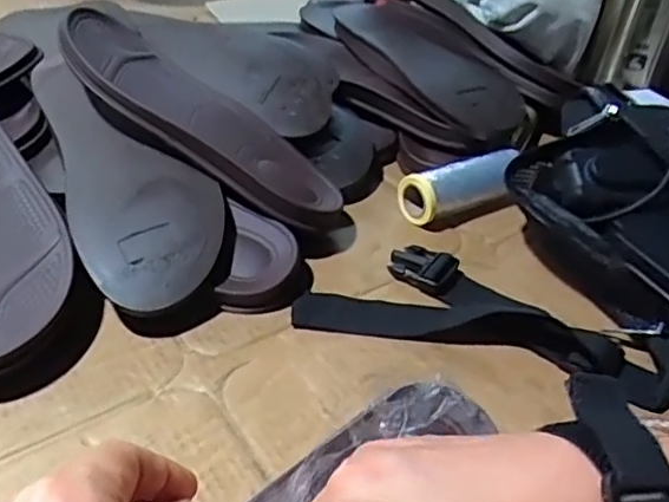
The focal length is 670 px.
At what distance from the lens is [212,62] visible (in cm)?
56.9

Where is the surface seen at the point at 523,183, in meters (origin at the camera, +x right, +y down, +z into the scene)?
(0.141, -0.051, 0.516)

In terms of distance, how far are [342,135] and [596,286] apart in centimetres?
24.6

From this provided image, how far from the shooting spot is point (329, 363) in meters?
0.424

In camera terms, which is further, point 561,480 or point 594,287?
point 594,287

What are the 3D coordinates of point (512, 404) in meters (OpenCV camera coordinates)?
(0.108, 0.093, 0.418)

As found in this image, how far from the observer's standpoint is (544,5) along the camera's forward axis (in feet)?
2.231

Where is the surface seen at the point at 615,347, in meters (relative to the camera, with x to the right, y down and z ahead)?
(0.178, 0.062, 0.442)

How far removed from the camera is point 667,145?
1.625 ft

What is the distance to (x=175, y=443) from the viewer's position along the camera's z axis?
0.364 m

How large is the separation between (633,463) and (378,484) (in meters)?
0.087

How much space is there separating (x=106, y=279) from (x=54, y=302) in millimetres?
35

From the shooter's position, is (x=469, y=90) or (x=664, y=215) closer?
(x=664, y=215)

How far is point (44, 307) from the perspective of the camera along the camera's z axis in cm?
40.1

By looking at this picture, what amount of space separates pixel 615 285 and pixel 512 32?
1.133 feet

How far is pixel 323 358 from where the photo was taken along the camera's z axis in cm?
42.7

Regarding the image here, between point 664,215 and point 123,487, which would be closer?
point 123,487

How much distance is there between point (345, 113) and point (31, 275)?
32.5cm

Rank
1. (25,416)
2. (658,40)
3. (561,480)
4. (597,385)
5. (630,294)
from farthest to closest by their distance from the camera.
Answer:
(658,40)
(630,294)
(25,416)
(597,385)
(561,480)

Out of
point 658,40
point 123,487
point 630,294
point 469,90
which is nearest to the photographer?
point 123,487

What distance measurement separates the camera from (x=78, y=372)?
0.395 metres

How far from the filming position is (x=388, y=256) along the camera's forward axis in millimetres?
504

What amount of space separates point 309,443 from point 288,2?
0.630 m
